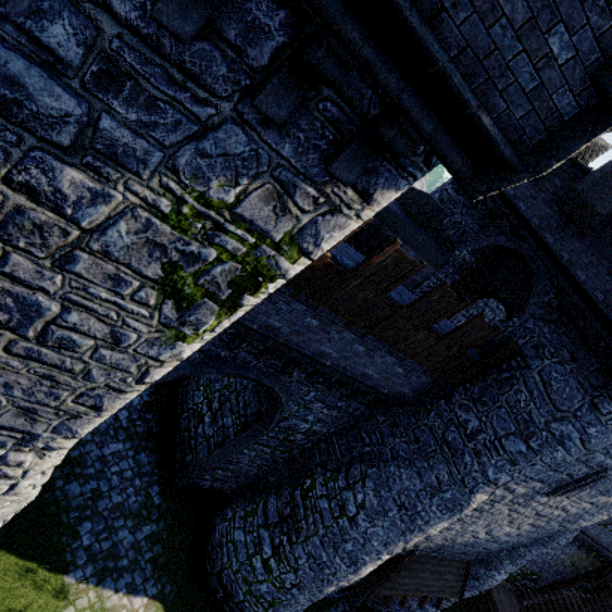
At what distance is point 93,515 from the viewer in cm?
1485

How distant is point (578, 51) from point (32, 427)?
26.2 feet

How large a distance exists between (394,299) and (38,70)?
29.7ft

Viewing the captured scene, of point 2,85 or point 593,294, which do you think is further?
point 593,294

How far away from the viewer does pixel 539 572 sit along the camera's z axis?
96.1 feet

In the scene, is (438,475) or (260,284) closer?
(260,284)

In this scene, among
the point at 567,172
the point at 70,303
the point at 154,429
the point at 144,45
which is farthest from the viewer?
the point at 154,429

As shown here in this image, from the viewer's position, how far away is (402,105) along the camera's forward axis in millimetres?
3745

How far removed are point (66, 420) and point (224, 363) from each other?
5627 mm

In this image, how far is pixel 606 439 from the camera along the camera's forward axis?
12.7m

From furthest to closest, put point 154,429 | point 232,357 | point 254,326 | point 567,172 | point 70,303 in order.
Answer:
point 154,429 → point 567,172 → point 232,357 → point 254,326 → point 70,303

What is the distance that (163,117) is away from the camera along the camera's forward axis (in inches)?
150

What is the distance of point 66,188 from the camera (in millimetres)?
4159

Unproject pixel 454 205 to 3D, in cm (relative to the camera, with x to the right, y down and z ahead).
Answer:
(537, -377, 1728)

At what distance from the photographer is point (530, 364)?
13.7m

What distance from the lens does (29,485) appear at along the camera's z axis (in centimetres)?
837

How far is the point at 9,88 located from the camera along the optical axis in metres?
3.38

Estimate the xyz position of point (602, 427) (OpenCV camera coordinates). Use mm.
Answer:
(7073, 2791, 12301)

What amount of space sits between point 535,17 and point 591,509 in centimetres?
1917

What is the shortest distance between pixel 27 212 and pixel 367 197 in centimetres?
334

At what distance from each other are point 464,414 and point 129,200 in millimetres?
12476

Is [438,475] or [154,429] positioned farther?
[154,429]

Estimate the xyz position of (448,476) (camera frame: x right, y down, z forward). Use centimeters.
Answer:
(390, 458, 1417)
